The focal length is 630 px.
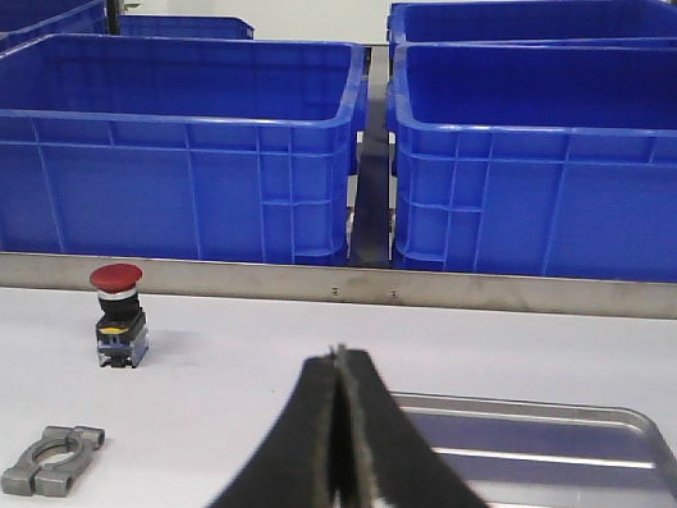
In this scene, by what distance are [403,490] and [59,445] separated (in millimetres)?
391

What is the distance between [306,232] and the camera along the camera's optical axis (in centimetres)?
59.2

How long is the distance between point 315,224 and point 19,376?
273mm

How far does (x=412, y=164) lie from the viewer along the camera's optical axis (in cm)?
54.8

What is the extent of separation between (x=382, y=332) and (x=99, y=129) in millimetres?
307

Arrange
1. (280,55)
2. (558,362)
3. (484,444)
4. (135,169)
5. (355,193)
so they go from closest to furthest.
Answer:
(484,444), (558,362), (135,169), (355,193), (280,55)

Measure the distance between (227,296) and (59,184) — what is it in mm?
189

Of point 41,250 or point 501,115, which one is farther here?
point 501,115

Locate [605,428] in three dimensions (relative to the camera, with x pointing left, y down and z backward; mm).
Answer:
(-180, 117, -437)

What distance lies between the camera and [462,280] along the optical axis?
590 mm

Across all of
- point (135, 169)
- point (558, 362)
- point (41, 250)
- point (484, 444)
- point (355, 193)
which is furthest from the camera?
point (355, 193)

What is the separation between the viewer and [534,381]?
0.49 meters

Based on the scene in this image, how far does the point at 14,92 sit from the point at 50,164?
0.23 metres

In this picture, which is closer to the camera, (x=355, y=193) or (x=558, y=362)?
(x=558, y=362)

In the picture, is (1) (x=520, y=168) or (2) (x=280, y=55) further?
(2) (x=280, y=55)

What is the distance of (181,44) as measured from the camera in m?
0.81

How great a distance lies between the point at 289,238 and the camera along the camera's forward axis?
596mm

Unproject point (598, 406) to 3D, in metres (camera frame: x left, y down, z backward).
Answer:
(-0.180, 0.105, -0.448)

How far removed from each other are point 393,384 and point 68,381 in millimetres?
246

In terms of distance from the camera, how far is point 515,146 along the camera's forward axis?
1.729ft

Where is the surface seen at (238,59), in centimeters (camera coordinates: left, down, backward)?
(13.0, -25.4, -81.3)

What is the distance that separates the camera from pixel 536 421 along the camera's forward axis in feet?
1.45

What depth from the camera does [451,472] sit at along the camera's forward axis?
2.97 inches
